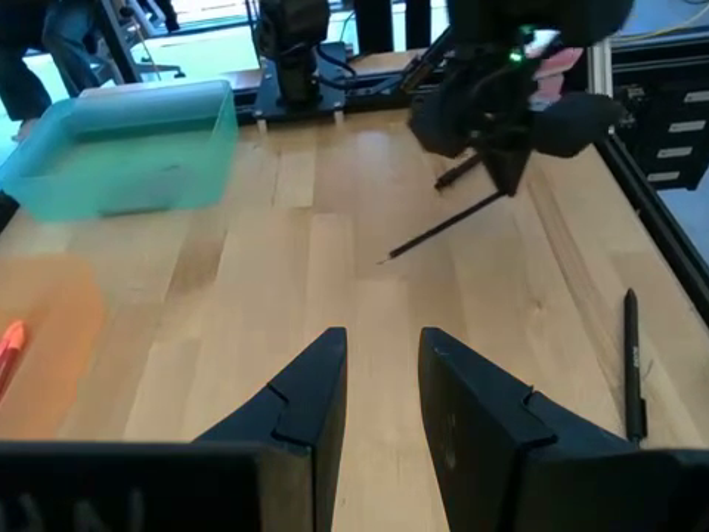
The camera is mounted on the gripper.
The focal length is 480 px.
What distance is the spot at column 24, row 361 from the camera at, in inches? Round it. 17 inches.
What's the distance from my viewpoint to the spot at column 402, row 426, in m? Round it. 0.36 metres.
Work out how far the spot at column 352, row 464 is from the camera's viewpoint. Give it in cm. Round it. 34 centimetres.
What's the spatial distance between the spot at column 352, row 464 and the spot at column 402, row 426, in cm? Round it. 5 centimetres.
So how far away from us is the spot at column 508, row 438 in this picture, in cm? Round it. 6 centimetres.
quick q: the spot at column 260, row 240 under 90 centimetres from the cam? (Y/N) Y.
